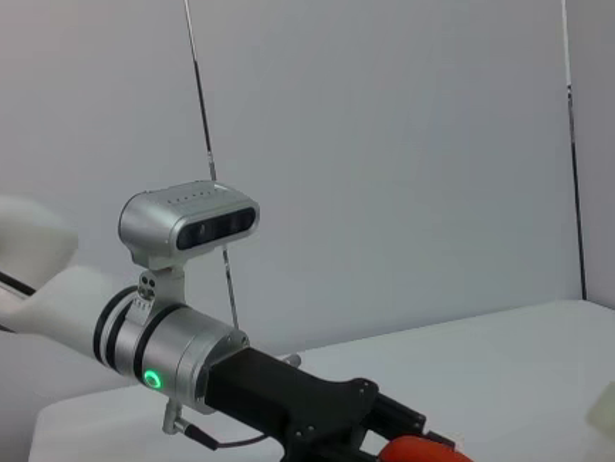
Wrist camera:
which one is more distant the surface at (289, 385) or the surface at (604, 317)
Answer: surface at (604, 317)
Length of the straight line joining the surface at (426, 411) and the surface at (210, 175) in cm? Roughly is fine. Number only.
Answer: 34
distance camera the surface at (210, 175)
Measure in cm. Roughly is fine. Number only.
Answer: 88
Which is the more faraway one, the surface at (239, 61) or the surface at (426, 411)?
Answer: surface at (239, 61)
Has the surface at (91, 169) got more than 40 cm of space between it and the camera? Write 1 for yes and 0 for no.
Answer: 1
